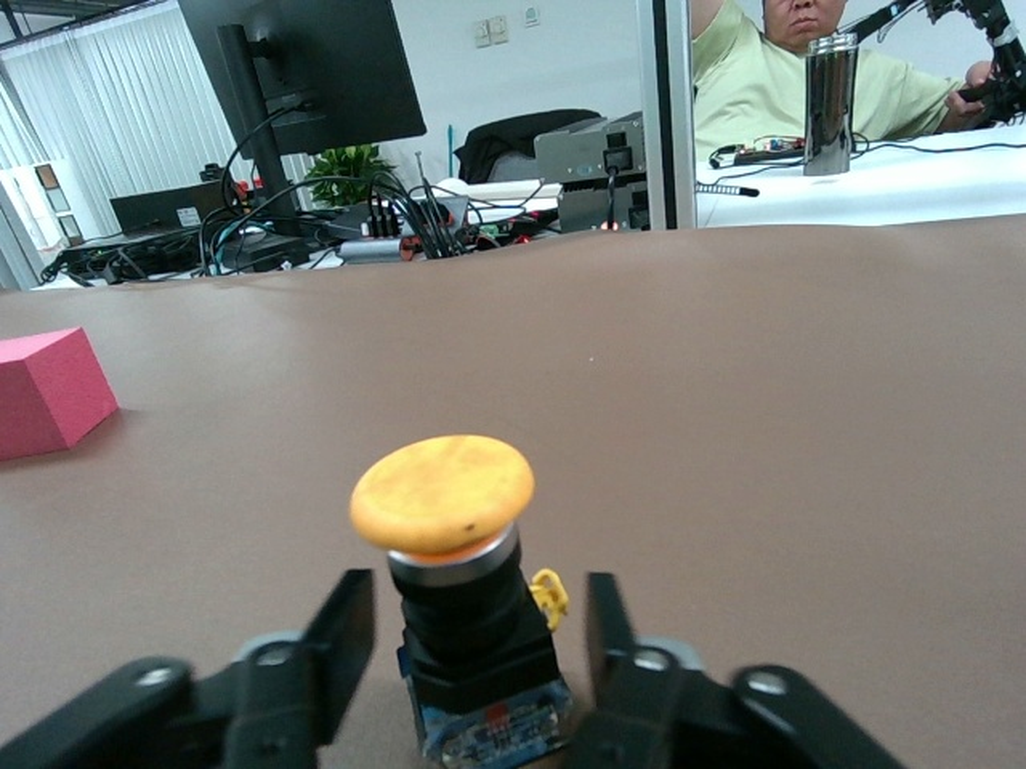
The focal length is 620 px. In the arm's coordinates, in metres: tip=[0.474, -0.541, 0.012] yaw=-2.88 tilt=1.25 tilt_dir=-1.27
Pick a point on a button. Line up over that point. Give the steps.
Button: pixel (449, 529)
Spot straight below the gripper: (479, 626)
Gap right in the image ≈ 0.006 m, after correcting for the viewing angle (in raw pixels, the point is left of the landing spot)
Gap up in the image ≈ -0.029 m, after correcting for the viewing angle (in raw pixels, the point is above the landing spot)
Image right, in the arm's axes = (cos(yaw), sin(yaw)) = (cos(-2.88), sin(-2.88)) = (-0.966, -0.259)
Image up, in the arm's axes = (-sin(yaw), cos(yaw)) = (0.259, -0.966)
Move = gap right × image right + gap up × image up = 0.006 × (-0.966, -0.259) + (-0.029) × (0.259, -0.966) = (-0.013, 0.026) m
Goal = tip + move = (0.474, -0.541) + (-0.013, 0.026) = (0.461, -0.515) m
Length of the move = √((-0.013)² + 0.026²) = 0.029 m
Lined up before moving (within 0.02 m)? 0.029 ≥ 0.02, so no
